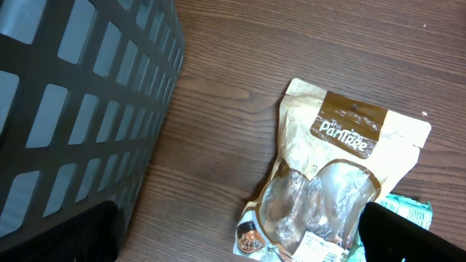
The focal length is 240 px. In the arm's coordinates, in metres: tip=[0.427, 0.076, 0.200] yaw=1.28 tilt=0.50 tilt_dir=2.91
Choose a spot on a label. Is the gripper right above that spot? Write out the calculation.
Label: at (348, 122)
Spot straight below the gripper: (238, 165)
Gap right in the image ≈ 0.123 m
Gap up in the image ≈ 0.053 m
Image right, in the arm's axes = (cos(yaw), sin(yaw)) = (cos(1.28), sin(1.28)) = (0.287, 0.958)
Image up, in the arm's axes = (-sin(yaw), cos(yaw)) = (-0.958, 0.287)
Move = gap right × image right + gap up × image up = 0.123 × (0.287, 0.958) + 0.053 × (-0.958, 0.287) = (-0.015, 0.133) m
New position = tip + move = (0.427, 0.076) + (-0.015, 0.133) = (0.412, 0.209) m
Length of the move = √((-0.015)² + 0.133²) = 0.134 m
Lined up (within 0.02 m)? 0.134 ≥ 0.02, so no
